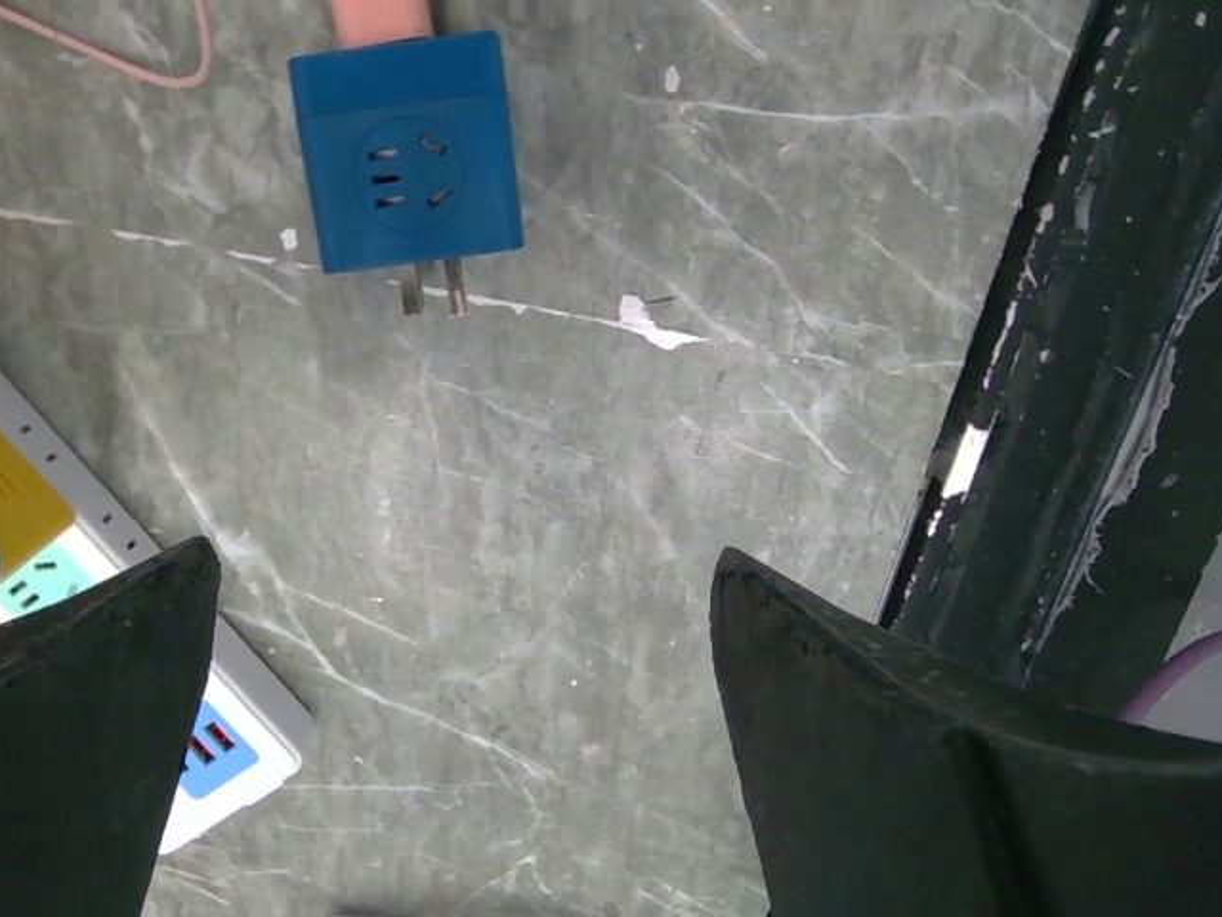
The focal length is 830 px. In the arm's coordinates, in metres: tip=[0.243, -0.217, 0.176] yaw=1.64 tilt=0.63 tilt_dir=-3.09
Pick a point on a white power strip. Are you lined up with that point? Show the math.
White power strip: pixel (254, 726)
Going straight down, the gripper lands at: (478, 398)
Error right in the image ≈ -0.086 m
Error up in the image ≈ -0.123 m
Image right, in the arm's axes = (cos(yaw), sin(yaw)) = (cos(1.64), sin(1.64)) = (-0.069, 0.998)
Image up, in the arm's axes = (-sin(yaw), cos(yaw)) = (-0.998, -0.069)
Move = error right × image right + error up × image up = -0.086 × (-0.069, 0.998) + (-0.123) × (-0.998, -0.069) = (0.129, -0.077) m
Target = tip + move = (0.243, -0.217) + (0.129, -0.077) = (0.372, -0.294) m
Length of the move = √(0.129² + (-0.077)²) = 0.150 m
Lined up (within 0.02 m)? 0.150 ≥ 0.02, so no
